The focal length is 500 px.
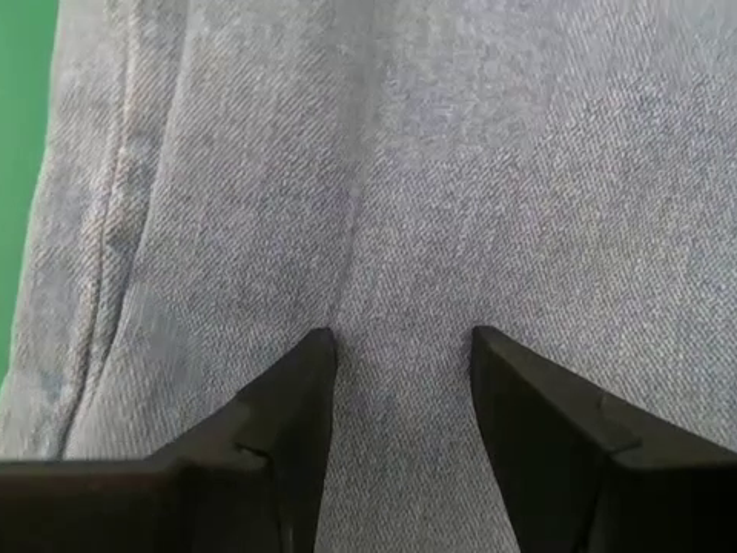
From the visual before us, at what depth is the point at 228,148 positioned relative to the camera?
103 millimetres

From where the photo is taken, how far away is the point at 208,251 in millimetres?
102

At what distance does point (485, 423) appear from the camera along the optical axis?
3.74 inches

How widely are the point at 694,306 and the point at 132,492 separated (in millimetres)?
121

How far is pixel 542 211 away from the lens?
0.371ft

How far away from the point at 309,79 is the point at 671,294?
94mm

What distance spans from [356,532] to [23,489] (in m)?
0.088

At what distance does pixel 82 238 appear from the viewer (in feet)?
0.320

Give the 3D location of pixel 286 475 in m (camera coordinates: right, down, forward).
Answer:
(-0.011, 0.026, 0.064)

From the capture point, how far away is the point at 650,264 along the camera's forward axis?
115 millimetres

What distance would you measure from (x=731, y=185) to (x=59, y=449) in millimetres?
157

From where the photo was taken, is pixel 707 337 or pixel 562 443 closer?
pixel 562 443

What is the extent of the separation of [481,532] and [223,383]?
66 millimetres

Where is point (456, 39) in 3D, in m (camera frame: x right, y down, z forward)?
(0.020, -0.054, 0.114)

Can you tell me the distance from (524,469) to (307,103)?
82mm

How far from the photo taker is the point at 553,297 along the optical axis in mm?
114

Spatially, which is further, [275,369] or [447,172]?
[447,172]

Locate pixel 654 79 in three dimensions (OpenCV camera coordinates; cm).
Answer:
(6.5, -4.5, 11.6)

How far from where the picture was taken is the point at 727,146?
0.117 m

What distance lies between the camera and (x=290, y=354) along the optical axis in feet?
0.294
